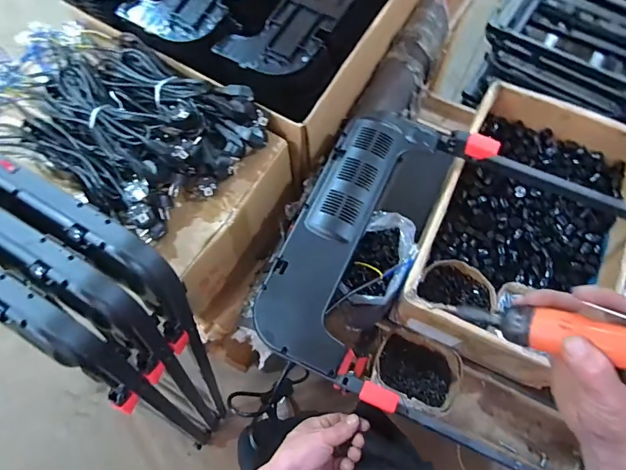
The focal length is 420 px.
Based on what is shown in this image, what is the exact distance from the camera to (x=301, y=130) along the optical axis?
756 millimetres

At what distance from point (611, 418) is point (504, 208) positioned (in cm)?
62.6

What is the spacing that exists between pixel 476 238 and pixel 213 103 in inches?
23.59

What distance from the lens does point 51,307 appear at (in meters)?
0.53

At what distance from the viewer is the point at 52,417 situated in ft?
4.84

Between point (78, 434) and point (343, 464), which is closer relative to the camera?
point (343, 464)

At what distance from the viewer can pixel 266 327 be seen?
655mm

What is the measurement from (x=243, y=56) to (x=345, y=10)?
0.690 feet

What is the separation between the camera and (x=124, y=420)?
4.510 feet

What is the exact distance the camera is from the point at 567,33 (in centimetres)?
174.6

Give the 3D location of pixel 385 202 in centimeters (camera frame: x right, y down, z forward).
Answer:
(17.8, -7.8, 104.7)

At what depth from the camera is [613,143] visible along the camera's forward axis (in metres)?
0.91

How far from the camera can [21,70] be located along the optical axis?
836 millimetres

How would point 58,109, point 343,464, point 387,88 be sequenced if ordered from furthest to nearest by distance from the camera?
point 387,88
point 58,109
point 343,464

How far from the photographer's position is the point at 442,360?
2.790 feet

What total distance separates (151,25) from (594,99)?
4.736ft

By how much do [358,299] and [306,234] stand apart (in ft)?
0.49

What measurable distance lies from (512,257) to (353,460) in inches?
21.83

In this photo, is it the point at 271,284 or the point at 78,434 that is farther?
the point at 78,434

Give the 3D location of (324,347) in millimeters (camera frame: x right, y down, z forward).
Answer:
(19, 177, 653)

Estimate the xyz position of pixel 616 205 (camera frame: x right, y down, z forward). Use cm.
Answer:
(52.0, -4.8, 72.8)

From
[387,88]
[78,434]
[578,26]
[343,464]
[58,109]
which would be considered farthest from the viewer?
[578,26]

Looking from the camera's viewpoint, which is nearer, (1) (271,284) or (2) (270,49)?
(1) (271,284)
